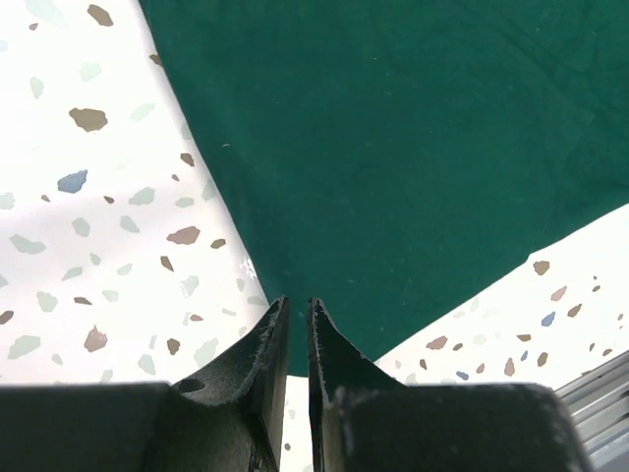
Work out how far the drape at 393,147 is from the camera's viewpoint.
28.3 centimetres
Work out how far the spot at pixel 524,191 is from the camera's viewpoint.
32.5 centimetres
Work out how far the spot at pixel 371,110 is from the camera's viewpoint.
27.2 centimetres
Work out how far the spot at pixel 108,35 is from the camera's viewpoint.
21.9 centimetres
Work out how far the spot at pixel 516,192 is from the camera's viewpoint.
32.3 centimetres
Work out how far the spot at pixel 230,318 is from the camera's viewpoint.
27.6 centimetres
